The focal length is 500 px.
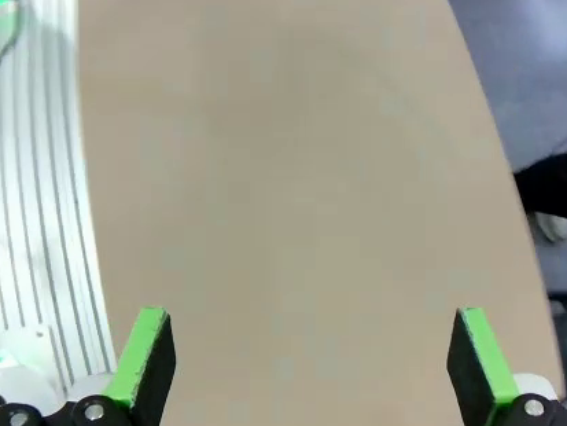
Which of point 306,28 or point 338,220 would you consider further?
point 306,28

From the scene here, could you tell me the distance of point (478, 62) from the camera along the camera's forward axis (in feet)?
6.00

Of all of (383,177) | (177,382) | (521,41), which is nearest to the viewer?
(177,382)

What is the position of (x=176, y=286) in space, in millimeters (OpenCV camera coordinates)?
(-131, 90, 594)

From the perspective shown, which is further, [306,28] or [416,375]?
[306,28]

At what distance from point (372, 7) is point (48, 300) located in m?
0.68

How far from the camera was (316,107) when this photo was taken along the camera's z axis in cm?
67.4

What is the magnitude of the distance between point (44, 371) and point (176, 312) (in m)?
0.26

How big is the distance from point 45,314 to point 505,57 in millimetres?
1919

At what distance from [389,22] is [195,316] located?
522 mm

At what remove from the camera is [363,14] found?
0.72 meters

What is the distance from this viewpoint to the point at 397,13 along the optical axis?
73.5 centimetres

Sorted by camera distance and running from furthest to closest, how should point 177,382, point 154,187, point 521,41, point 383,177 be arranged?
1. point 521,41
2. point 383,177
3. point 154,187
4. point 177,382

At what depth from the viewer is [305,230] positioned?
0.63m

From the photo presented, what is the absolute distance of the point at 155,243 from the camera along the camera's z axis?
1.969ft

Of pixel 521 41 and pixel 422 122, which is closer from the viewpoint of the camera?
pixel 422 122

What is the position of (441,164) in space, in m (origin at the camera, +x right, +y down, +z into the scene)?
(0.227, -0.069, 0.688)

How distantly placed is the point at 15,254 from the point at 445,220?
0.65 metres

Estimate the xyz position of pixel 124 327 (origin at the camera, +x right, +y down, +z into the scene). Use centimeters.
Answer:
(-19.3, 14.0, 57.2)

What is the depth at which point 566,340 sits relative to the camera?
1165 mm

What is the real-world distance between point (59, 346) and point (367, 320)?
0.45 metres

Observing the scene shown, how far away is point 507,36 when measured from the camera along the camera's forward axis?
1.89 meters

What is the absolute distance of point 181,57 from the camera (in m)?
0.66
